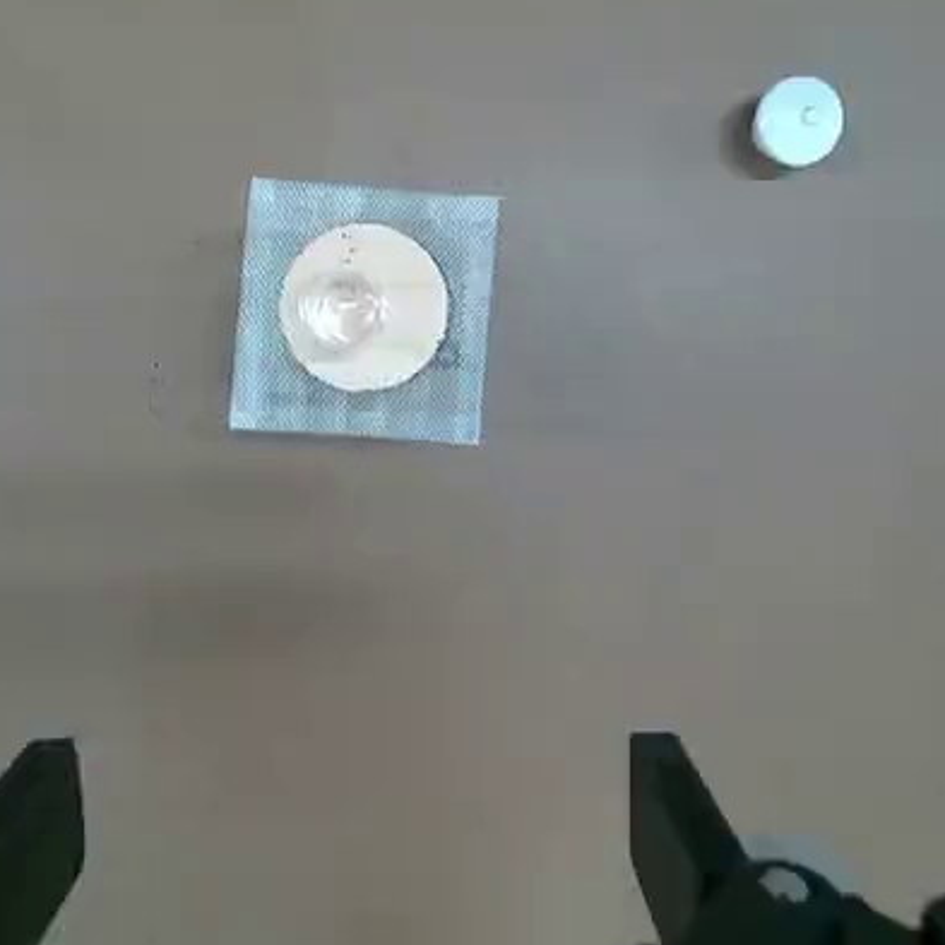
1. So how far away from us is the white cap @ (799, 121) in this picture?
54.7 cm.
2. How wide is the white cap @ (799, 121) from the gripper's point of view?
5.2 cm.
